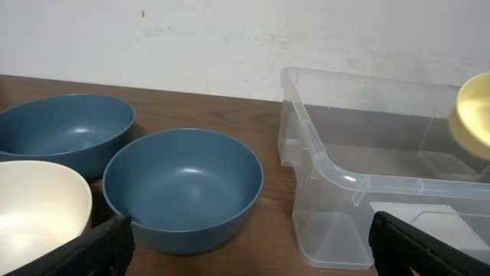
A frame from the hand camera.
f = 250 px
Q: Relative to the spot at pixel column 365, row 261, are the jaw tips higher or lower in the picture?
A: Higher.
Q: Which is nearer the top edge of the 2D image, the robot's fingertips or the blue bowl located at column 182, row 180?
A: The blue bowl located at column 182, row 180.
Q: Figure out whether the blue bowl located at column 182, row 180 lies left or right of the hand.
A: Left.
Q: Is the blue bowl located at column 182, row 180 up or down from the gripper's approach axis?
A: Down.
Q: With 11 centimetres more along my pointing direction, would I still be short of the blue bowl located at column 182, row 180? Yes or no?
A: Yes.
